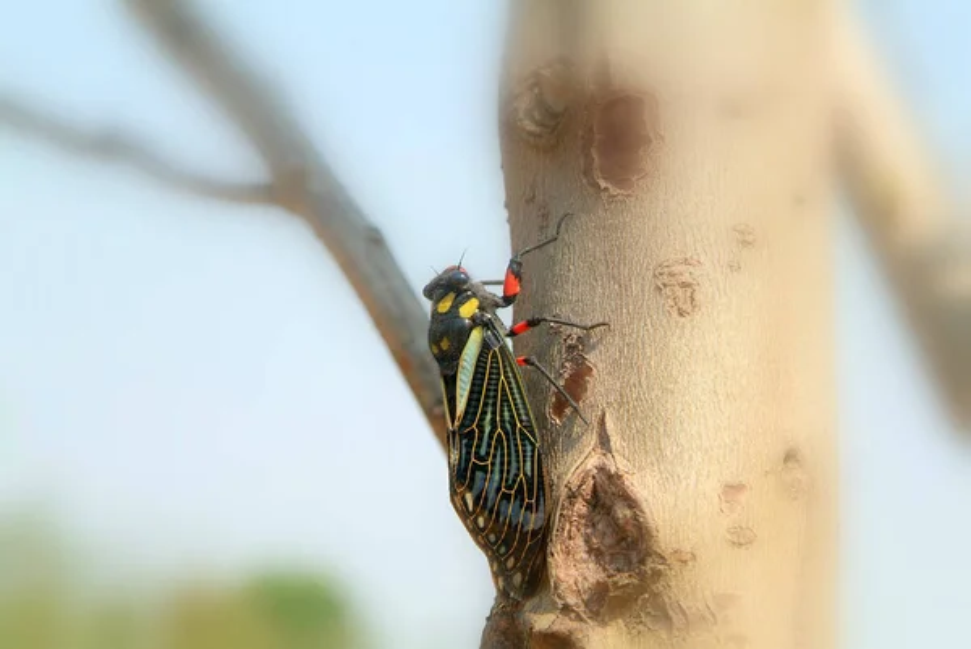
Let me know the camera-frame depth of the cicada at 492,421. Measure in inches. 8.7
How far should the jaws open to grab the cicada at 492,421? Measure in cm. 1.9
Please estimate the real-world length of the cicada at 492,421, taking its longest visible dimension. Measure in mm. 49
